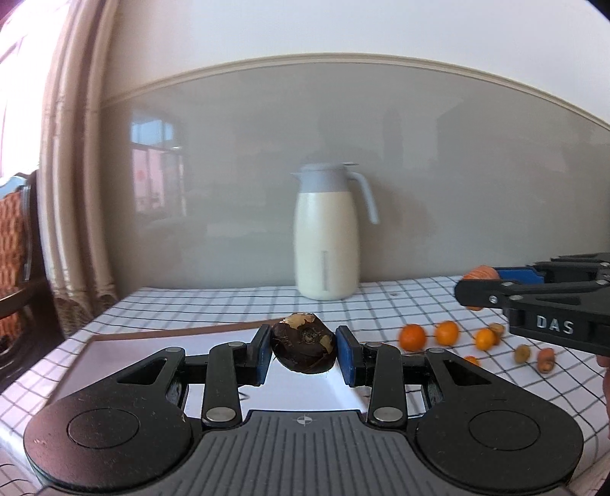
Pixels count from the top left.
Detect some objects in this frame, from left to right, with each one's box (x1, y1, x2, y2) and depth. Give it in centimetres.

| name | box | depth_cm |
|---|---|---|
| white tray | [54, 329, 366, 418] | 31.6 |
| cream thermos jug | [293, 163, 379, 301] | 55.2 |
| orange fruit | [398, 324, 427, 352] | 36.9 |
| orange fruit | [435, 320, 459, 346] | 37.1 |
| orange fruit | [462, 265, 500, 311] | 18.5 |
| orange fruit | [474, 328, 496, 351] | 34.2 |

